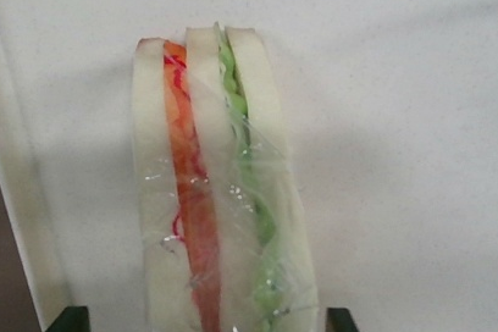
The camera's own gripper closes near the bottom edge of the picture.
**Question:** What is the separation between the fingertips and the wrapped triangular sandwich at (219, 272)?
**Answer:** 3.8 centimeters.

